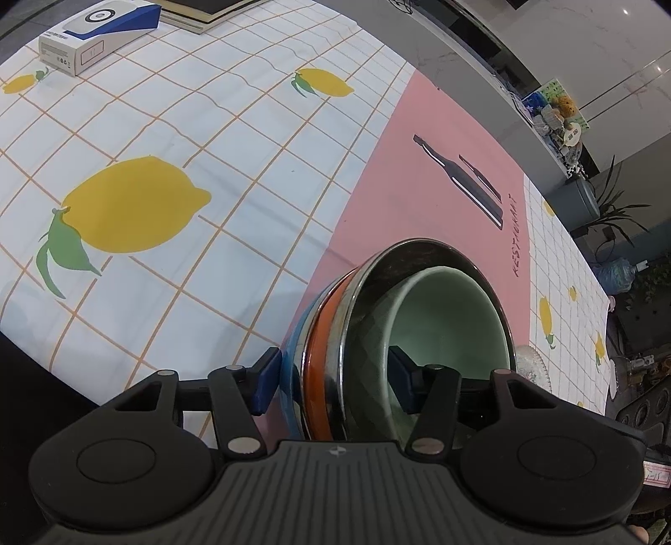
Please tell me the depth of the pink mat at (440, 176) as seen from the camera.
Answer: From the lens, the pink mat at (440, 176) is about 34.5 cm away.
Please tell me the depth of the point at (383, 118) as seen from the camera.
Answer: From the lens, the point at (383, 118) is about 32.8 cm away.
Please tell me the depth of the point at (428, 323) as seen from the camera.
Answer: From the lens, the point at (428, 323) is about 17.1 cm away.
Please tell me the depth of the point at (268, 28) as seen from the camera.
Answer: From the lens, the point at (268, 28) is about 29.2 cm away.
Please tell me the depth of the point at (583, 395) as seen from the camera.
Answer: From the lens, the point at (583, 395) is about 41.9 cm away.
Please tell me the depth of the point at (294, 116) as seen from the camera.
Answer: From the lens, the point at (294, 116) is about 25.9 cm away.
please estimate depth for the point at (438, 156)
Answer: From the viewpoint of this photo, the point at (438, 156) is 36.0 cm away.
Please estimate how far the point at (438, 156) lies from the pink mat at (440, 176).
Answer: Measured in 3D, the distance from the point at (438, 156) to the pink mat at (440, 176) is 3.7 cm.
